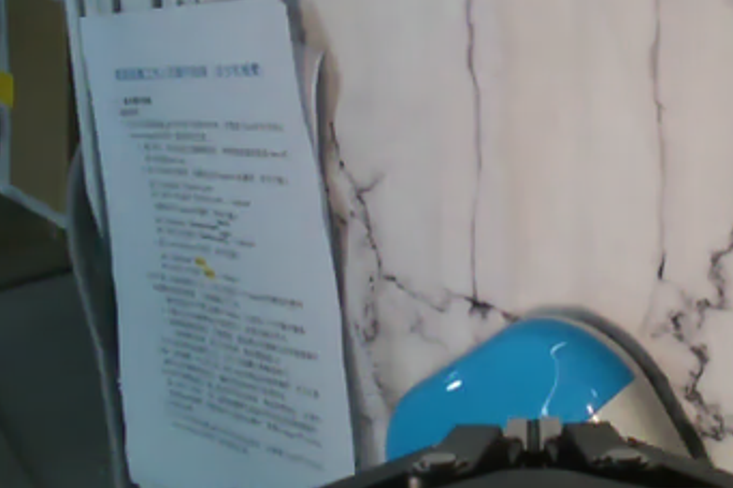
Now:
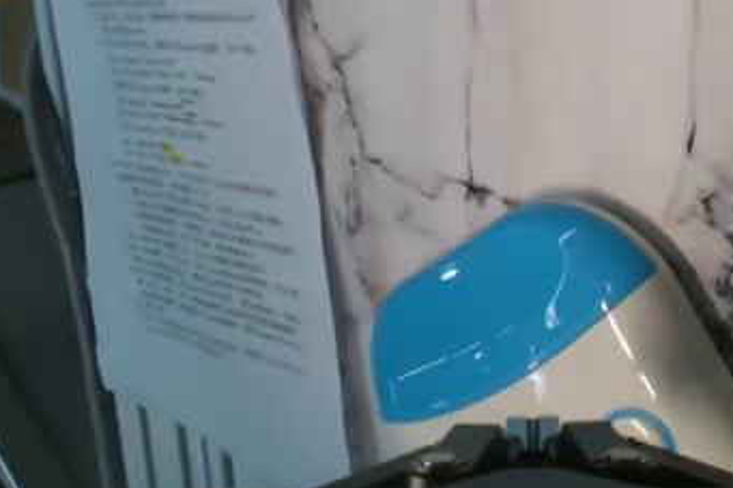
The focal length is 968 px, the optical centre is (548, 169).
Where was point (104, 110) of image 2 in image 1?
[143, 227]
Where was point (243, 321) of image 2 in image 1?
[267, 420]
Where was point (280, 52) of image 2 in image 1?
[309, 184]
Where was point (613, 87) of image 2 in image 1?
[597, 223]
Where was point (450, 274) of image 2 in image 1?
[458, 380]
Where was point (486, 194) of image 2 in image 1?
[489, 309]
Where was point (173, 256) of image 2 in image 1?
[201, 360]
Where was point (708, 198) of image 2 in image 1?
[676, 317]
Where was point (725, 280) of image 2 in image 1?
[692, 387]
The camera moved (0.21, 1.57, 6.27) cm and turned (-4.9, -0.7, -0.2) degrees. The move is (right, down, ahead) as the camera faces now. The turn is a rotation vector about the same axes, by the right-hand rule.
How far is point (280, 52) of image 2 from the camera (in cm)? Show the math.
Match in image 1: (309, 184)
Lens distortion: small
With the camera's turn undone = (309, 184) rotated by (4.9, 0.7, 0.2) degrees = (321, 100)
Disparity in y = 100 − 52 = 48 px
Pixels from centre = 100 − 169 = -69 px
Depth = (focal length × move down − pixels from centre × move ahead) / disparity = (968 × 1.57 − (-69) × 6.27) / 48 = (1519.76 − (-432.63)) / 48 = 1952.39 / 48 = 40.7 cm
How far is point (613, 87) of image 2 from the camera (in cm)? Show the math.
Match in image 1: (597, 223)
Lens distortion: small
With the camera's turn undone = (597, 223) rotated by (4.9, 0.7, 0.2) degrees = (609, 140)
Disparity in y = 140 − 87 = 53 px
Pixels from centre = 140 − 169 = -29 px
Depth = (focal length × move down − pixels from centre × move ahead) / disparity = (968 × 1.57 − (-29) × 6.27) / 53 = (1519.76 − (-181.83)) / 53 = 1701.59 / 53 = 32.1 cm
